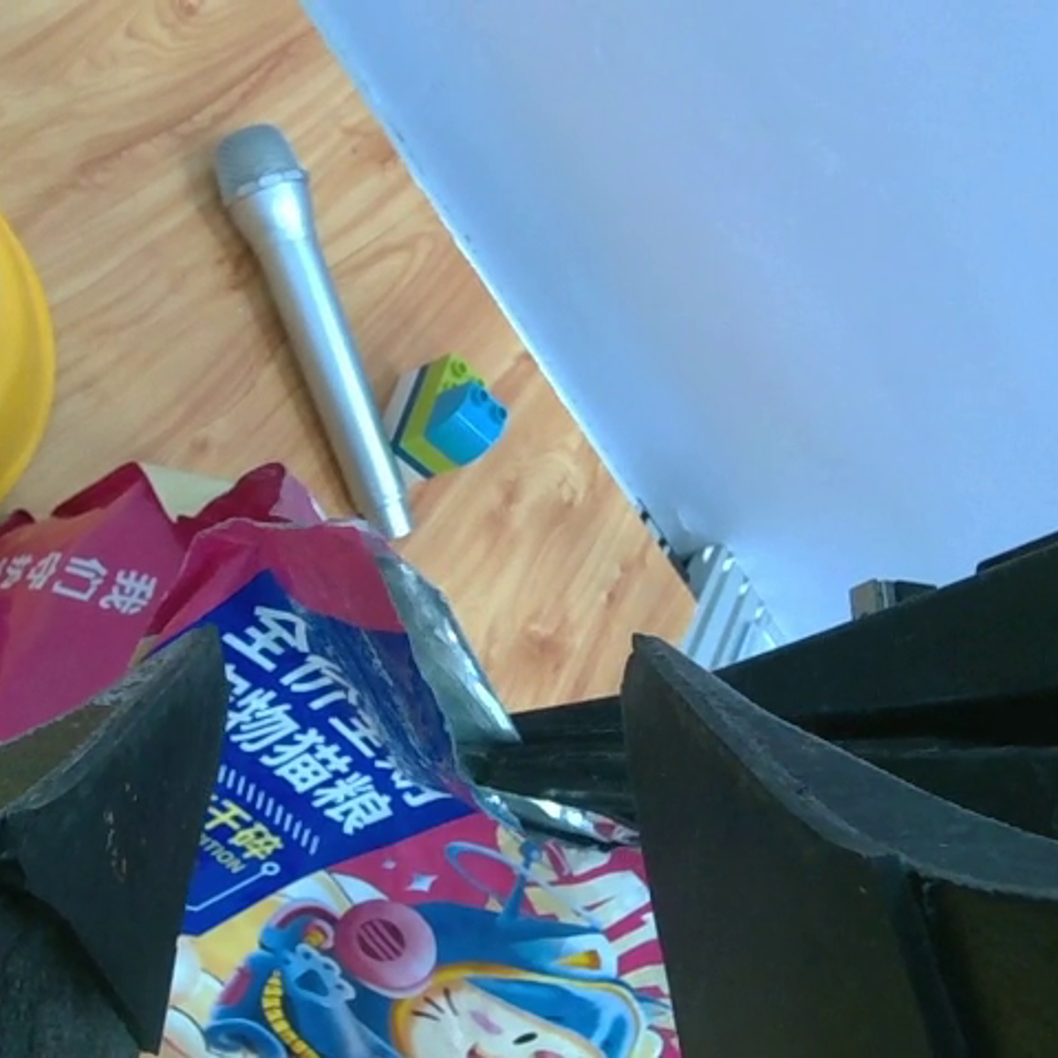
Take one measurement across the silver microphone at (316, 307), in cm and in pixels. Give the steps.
True span ≈ 23.0 cm
Endpoints: (239, 130), (411, 526)
Apparent span = √((411 - 239)² + (526 - 130)²) = 432 px
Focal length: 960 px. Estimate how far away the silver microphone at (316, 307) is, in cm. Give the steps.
Distance = focal length × true span / apparent span = 960 × 23.0 / 432 = 51.1 cm
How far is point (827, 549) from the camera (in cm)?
77.7
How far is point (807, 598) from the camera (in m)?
0.822
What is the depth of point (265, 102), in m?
0.557
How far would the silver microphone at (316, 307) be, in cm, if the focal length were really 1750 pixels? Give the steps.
Distance = focal length × true span / apparent span = 1750 × 23.0 / 432 = 93.2 cm
